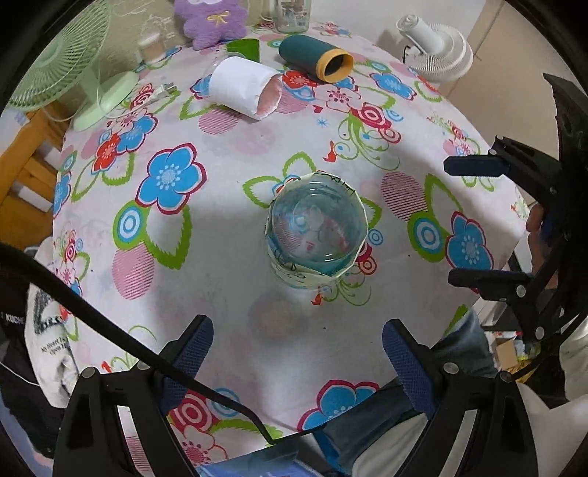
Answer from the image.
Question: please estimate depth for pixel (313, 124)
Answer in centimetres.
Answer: 23.2 centimetres

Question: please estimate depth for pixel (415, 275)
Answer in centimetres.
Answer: 19.4 centimetres

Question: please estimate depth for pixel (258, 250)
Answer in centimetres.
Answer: 19.2 centimetres

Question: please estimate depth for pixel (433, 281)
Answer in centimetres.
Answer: 19.4 centimetres

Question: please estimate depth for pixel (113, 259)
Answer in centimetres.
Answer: 18.0 centimetres

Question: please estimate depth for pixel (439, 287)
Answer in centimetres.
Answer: 19.3 centimetres

